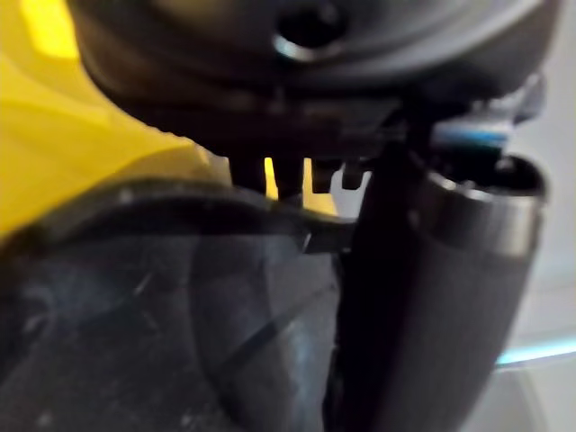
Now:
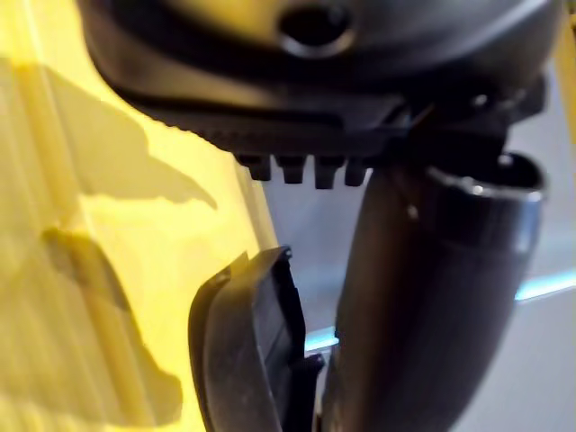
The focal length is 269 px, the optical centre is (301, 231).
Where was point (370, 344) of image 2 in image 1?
on the gripper
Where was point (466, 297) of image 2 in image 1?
on the gripper
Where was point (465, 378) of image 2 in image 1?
on the gripper
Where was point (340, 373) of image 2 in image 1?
on the gripper
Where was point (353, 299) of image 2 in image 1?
on the gripper
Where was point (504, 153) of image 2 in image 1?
on the gripper
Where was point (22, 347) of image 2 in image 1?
out of view
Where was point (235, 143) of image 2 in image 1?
on the gripper
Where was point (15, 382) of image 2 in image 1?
out of view
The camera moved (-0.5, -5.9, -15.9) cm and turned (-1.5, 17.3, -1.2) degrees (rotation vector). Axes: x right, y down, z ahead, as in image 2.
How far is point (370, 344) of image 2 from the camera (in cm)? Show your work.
Match in image 1: it moves with the camera, so can't triangulate
Depth by eye ≈ 6.8 cm
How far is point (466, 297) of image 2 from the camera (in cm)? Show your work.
Match in image 1: it moves with the camera, so can't triangulate
Depth by eye ≈ 5.1 cm
